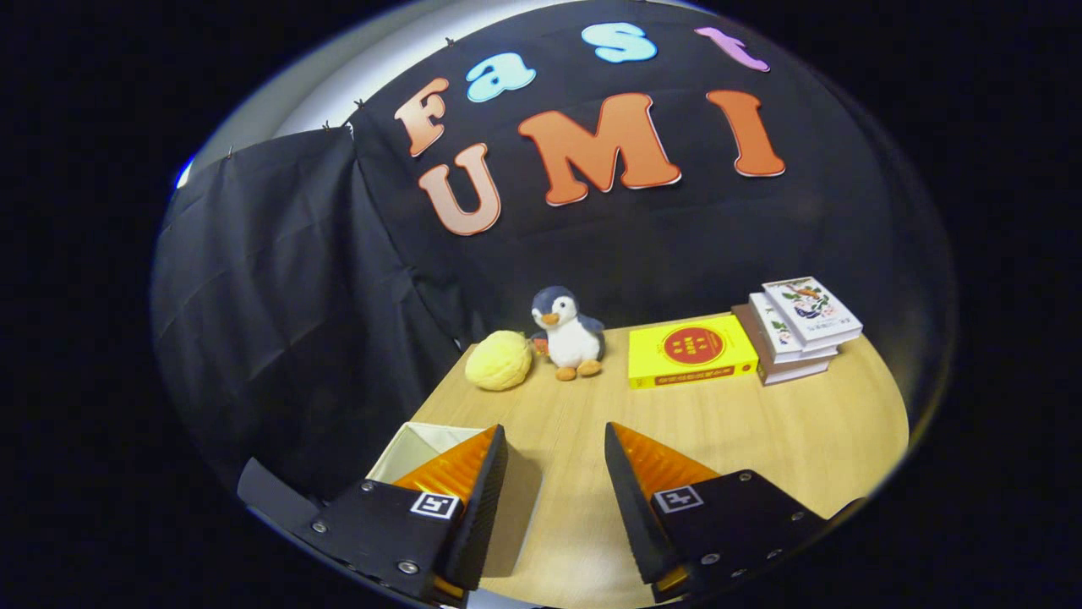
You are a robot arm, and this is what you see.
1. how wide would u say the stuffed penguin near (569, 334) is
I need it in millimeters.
127 millimeters.
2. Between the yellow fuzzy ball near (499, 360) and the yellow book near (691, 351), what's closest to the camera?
The yellow book.
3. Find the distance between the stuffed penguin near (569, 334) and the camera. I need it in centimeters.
59.7 centimeters.
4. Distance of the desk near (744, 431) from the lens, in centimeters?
33.4 centimeters.
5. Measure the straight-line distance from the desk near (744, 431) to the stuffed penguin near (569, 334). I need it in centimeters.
41.9 centimeters.
